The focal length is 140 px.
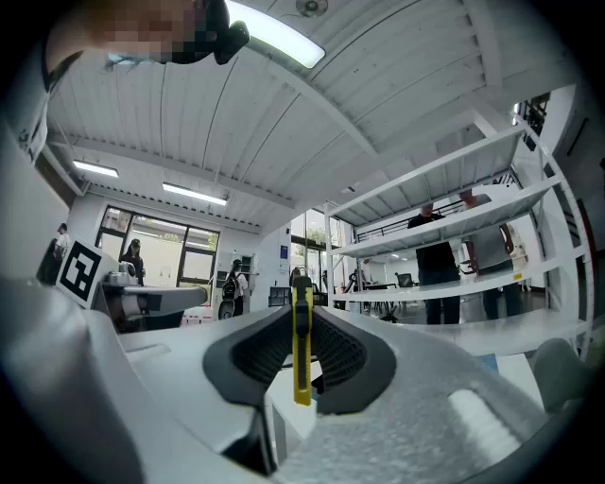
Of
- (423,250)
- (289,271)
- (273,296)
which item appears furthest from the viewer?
(289,271)

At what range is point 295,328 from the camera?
3.79 inches

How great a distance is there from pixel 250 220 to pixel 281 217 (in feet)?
3.505

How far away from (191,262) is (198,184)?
214.8cm

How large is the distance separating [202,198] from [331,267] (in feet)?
7.682

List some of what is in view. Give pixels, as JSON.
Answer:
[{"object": "slim yellow utility knife", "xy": [301, 355]}]

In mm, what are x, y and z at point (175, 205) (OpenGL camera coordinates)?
(-3309, 810, -2930)

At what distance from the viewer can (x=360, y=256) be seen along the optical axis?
1.559 m

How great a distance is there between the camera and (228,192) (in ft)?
8.740

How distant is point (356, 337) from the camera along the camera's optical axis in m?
0.061

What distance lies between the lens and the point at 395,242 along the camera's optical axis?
106.6cm

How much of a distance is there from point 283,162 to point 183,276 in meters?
3.698

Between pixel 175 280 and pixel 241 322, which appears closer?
pixel 241 322

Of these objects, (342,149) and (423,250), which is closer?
(423,250)

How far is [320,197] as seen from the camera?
8.003 ft

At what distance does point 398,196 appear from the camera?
3.675 ft

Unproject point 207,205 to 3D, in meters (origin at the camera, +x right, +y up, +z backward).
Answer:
(-2.338, 0.766, -3.083)

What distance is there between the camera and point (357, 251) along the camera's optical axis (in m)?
1.331
